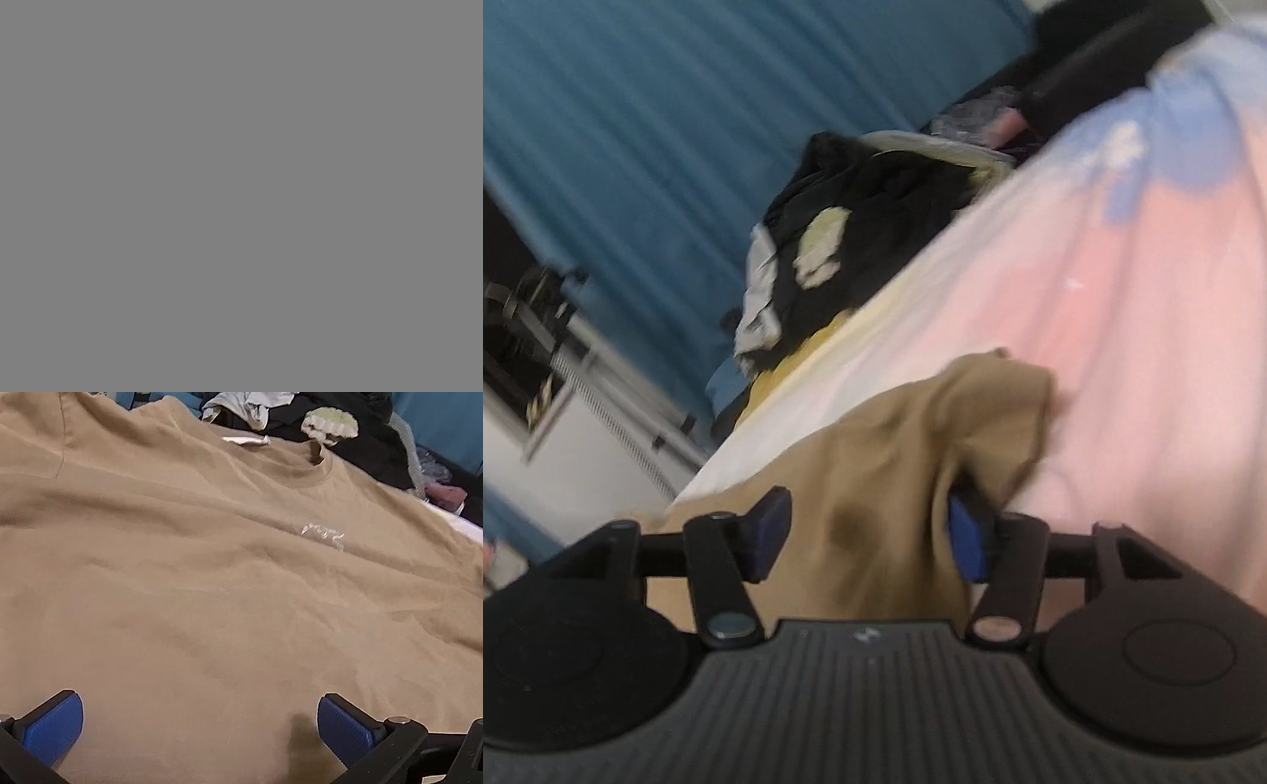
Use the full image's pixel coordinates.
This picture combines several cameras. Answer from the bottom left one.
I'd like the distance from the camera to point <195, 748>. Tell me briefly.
That's 146 millimetres.
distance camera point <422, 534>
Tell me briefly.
Looks like 437 millimetres.
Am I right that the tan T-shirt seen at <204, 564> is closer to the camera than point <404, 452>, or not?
Yes.
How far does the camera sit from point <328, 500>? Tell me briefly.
Depth: 390 millimetres.
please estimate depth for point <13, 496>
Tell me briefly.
Roughly 184 millimetres from the viewpoint.
